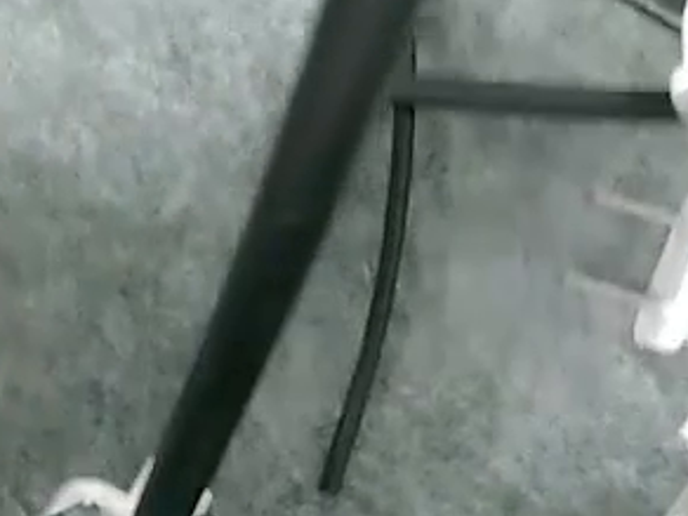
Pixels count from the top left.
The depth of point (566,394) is 18.0 cm.
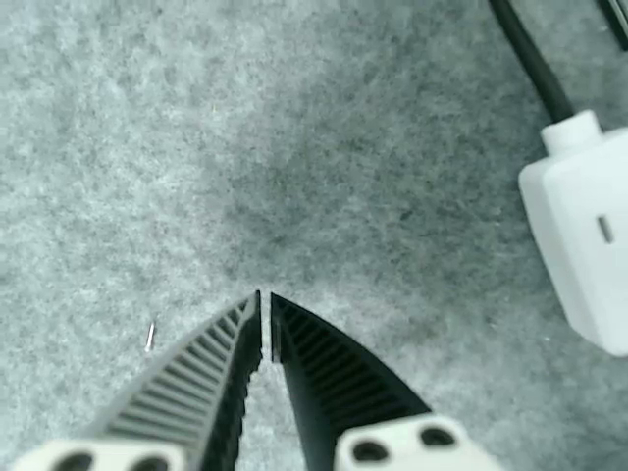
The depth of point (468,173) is 11.2 cm.
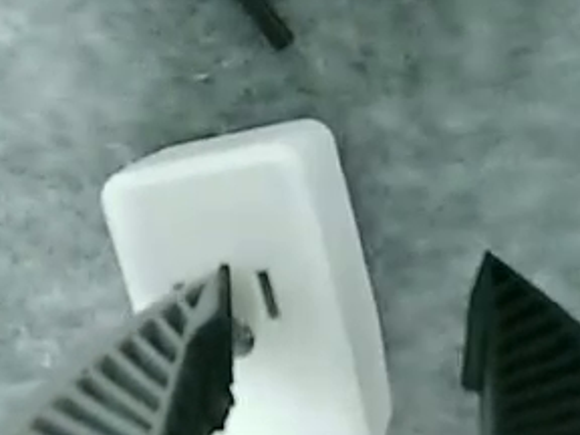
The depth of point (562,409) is 9.2 cm.
